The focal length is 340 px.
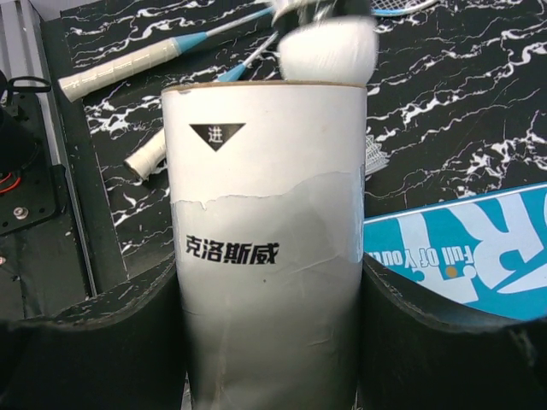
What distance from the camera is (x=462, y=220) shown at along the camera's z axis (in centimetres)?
35.4

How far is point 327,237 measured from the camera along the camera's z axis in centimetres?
8.4

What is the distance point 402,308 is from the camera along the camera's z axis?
0.080 meters

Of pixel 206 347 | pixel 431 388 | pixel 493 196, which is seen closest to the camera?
pixel 431 388

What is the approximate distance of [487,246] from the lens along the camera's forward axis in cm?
34.5

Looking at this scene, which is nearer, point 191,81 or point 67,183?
point 67,183

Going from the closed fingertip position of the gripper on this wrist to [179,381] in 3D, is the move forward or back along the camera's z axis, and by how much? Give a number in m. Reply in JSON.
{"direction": "back", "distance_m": 0.036}

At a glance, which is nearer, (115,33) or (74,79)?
(74,79)

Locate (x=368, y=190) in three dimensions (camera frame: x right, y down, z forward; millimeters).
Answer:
(106, -22, 388)

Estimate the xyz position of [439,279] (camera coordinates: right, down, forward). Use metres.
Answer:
(0.163, 0.071, 0.332)

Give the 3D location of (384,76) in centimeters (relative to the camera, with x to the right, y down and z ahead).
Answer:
(14.8, -18.2, 45.8)

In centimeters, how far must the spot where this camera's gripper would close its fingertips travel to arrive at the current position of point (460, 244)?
27.6

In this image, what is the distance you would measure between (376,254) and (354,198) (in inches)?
10.63

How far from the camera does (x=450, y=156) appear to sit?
0.405 m

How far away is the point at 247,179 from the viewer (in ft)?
0.246

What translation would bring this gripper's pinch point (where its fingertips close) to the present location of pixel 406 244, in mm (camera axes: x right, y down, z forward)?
(136, 18, 197)

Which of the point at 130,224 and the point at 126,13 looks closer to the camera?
the point at 130,224

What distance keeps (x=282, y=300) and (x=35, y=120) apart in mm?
482

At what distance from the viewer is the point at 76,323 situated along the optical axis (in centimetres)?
6.2

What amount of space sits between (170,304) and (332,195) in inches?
2.36

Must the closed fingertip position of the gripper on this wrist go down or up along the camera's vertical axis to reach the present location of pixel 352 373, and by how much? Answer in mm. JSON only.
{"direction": "down", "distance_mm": 33}

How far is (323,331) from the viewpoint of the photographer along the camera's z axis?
0.090m

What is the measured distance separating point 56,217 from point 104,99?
0.570 ft

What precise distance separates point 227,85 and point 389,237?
31.2cm

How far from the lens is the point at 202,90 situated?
71mm

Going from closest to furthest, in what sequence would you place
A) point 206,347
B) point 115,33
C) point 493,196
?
point 206,347 → point 493,196 → point 115,33

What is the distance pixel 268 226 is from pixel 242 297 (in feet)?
0.065
